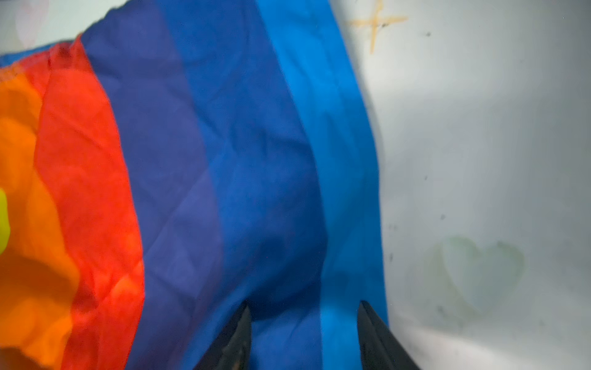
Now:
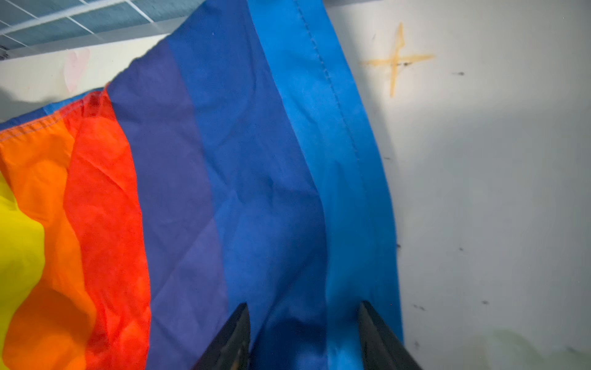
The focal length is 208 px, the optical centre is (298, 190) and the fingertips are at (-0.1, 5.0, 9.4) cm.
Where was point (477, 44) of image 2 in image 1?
[440, 9]
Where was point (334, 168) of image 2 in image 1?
[325, 118]
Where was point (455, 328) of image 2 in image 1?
[420, 239]
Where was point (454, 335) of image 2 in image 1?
[419, 245]
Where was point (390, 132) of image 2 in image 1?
[369, 84]
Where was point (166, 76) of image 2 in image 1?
[150, 28]
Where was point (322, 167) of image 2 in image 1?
[314, 117]
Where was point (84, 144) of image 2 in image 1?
[55, 100]
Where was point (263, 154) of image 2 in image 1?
[257, 107]
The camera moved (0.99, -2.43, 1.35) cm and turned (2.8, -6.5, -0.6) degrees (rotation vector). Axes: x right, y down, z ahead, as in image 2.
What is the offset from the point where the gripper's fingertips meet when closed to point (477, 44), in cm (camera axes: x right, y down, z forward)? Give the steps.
In image 1: (440, 9)
Lens distortion: small, but non-square pixels can throw off triangulation
Estimated depth ≈ 9.8 cm
Right of the camera ≈ 8.5 cm
Down from the camera ≈ -6.5 cm
From the fingertips = (right, down, depth) − fingertips = (8.5, -6.5, 9.8) − (-0.1, 5.0, 9.4) = (8.6, -11.5, 0.4) cm
If I closed now, would that point be between the fingertips? no
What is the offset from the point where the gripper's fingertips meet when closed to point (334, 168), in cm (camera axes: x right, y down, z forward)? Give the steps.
In image 1: (325, 118)
Lens distortion: small, but non-square pixels can throw off triangulation
Estimated depth ≈ 10.0 cm
Right of the camera = (x − centre x) × depth / focal length = (334 − 298) × 10.0 / 208 = 1.7 cm
Down from the camera = (y − centre y) × depth / focal length = (168 − 190) × 10.0 / 208 = -1.1 cm
From the fingertips = (right, down, depth) − fingertips = (1.7, -1.1, 10.0) − (-0.1, 5.0, 9.4) = (1.8, -6.1, 0.6) cm
If I closed now, would that point be between the fingertips? no
